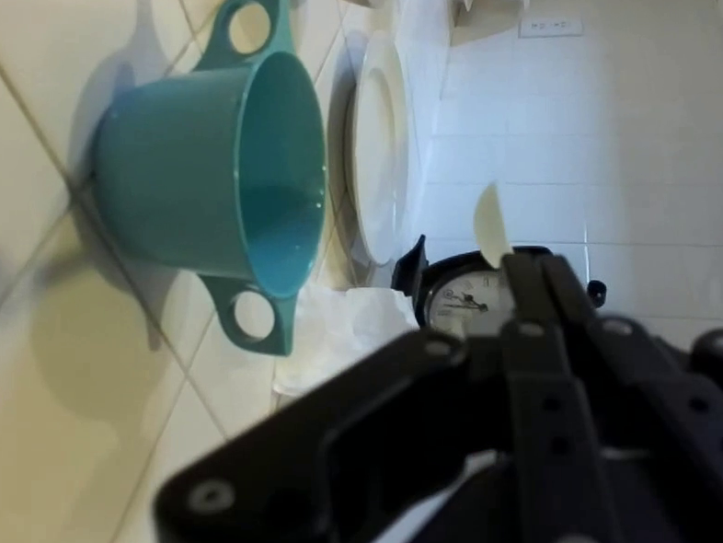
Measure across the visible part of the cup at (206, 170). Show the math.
Actual size ≈ 10.2 cm
Edge pixels: (90, 170), (326, 170)
Apparent size = 326 − 90 = 236 px
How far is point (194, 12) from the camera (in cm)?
31.2
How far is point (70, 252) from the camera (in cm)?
23.0
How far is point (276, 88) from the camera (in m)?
0.277
